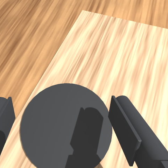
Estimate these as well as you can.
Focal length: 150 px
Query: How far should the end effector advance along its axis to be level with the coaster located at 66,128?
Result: About 0.4 inches.
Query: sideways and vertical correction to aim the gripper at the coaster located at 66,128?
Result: That's 0.2 inches right and 1.3 inches down.
